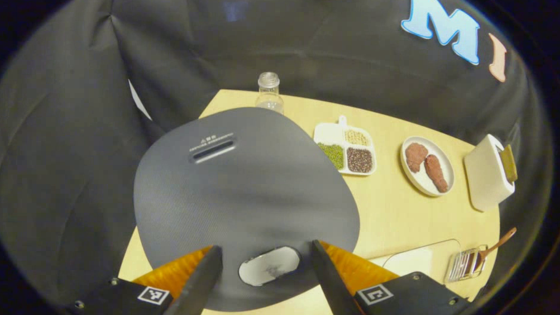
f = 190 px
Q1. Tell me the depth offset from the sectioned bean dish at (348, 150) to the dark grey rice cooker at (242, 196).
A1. -292 millimeters

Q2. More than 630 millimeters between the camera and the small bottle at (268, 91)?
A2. no

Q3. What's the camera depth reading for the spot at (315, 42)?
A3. 477 millimeters

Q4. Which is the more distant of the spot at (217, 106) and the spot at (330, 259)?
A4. the spot at (217, 106)

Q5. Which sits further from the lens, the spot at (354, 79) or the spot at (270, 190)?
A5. the spot at (354, 79)

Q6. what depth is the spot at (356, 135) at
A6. 503 millimeters

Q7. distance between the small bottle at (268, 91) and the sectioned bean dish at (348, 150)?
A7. 254 millimeters

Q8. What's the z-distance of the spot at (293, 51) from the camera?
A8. 514 millimeters

